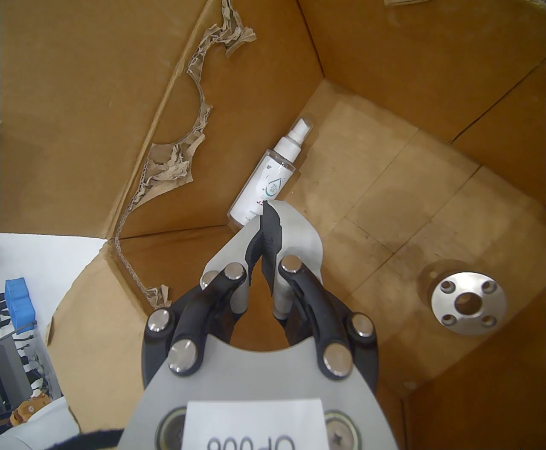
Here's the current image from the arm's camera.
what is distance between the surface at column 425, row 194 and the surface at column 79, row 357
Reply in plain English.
I get 12.7 inches.
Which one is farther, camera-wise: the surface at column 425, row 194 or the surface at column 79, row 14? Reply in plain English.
That's the surface at column 425, row 194.
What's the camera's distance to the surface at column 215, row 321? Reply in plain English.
Somewhere near 2.9 inches.
